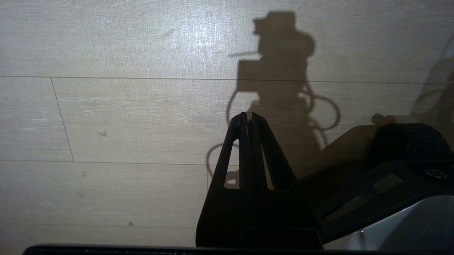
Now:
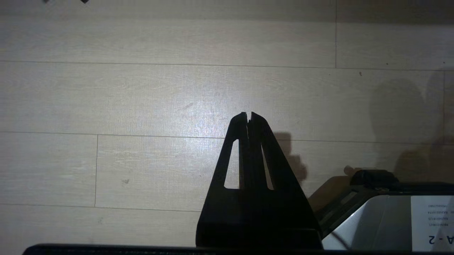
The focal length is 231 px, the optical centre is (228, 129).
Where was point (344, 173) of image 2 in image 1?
[372, 122]
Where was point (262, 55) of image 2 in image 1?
out of view
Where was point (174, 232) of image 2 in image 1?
[168, 184]
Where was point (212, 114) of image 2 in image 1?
[203, 45]
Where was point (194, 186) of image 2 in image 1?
[186, 139]
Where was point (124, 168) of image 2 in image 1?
[96, 119]
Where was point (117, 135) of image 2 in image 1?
[76, 77]
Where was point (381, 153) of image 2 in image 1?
[425, 98]
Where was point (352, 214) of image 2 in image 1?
[392, 214]
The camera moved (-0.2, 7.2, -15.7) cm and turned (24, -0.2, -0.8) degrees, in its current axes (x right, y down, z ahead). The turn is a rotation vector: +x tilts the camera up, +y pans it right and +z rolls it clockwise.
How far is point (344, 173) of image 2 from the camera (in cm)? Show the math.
In image 1: (372, 122)
Lens distortion: small
Without the rotation = (372, 122) rotated by (-24, 0.2, 0.8) degrees = (384, 226)
Parallax in y = 226 − 173 = 53 px
Pixels from centre = 226 − 129 = 97 px
Depth = (focal length × move down − pixels from centre × move ahead) ÷ parallax = (231 × 7.2 − 97 × (-15.7)) ÷ 53 = (1663.2 − (-1522.9)) ÷ 53 = 3186.1 ÷ 53 = 60.1 cm
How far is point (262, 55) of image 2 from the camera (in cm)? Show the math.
In image 1: out of view, so can't triangulate
Estimated depth ≈ 61.7 cm
